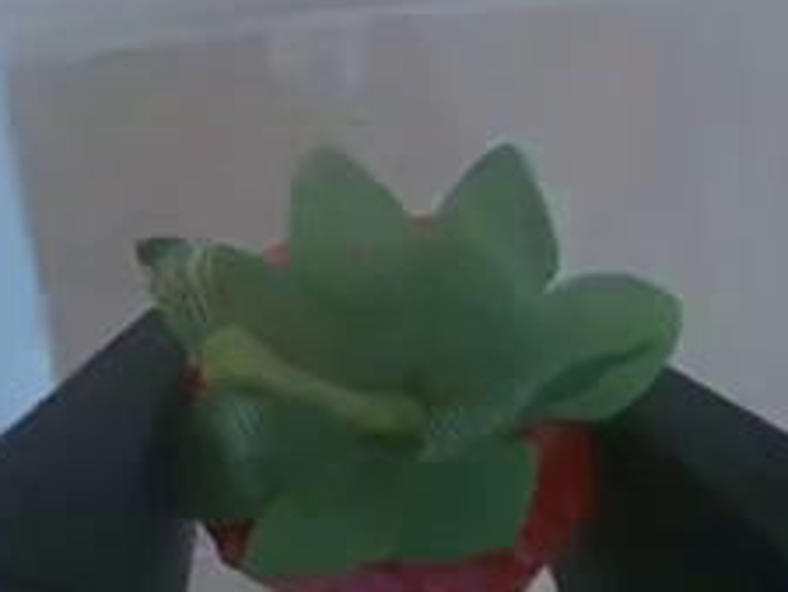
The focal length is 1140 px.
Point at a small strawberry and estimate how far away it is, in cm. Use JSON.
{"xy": [411, 369], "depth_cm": 8.6}
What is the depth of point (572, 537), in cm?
8.6
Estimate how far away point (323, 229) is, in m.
0.088
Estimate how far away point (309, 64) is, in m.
0.172
